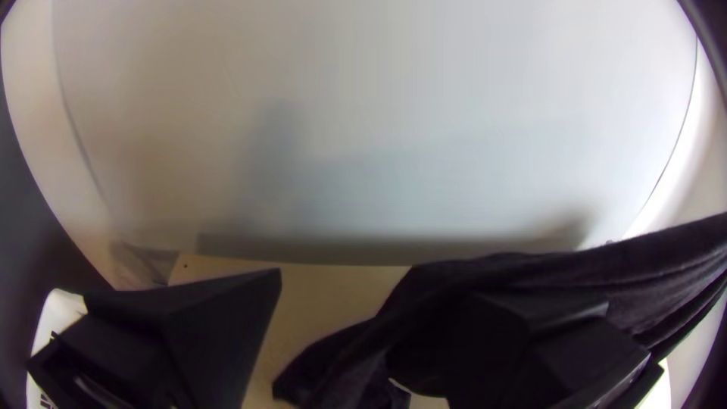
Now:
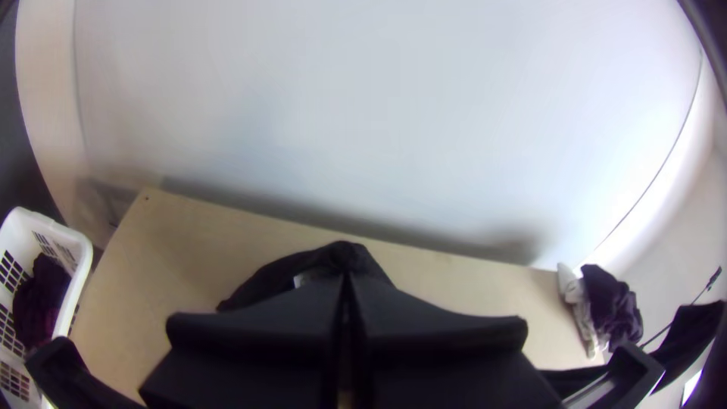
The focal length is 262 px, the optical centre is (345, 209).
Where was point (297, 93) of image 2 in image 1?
[316, 130]
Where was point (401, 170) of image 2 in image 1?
[440, 185]
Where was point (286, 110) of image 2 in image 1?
[309, 150]
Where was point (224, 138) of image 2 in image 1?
[251, 189]
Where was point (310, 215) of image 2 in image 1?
[355, 246]
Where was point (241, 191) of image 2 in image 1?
[280, 236]
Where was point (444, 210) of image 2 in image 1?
[488, 215]
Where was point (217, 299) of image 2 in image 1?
[278, 359]
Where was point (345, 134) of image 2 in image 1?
[376, 162]
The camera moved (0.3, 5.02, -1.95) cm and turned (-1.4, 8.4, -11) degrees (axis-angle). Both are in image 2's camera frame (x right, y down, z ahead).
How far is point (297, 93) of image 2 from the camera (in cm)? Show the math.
Same point in image 1: (316, 130)
Lens distortion: too large to triangulate
Depth ≈ 40.5 cm
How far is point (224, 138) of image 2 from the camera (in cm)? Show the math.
Same point in image 1: (251, 189)
Lens distortion: too large to triangulate
Depth ≈ 46.1 cm
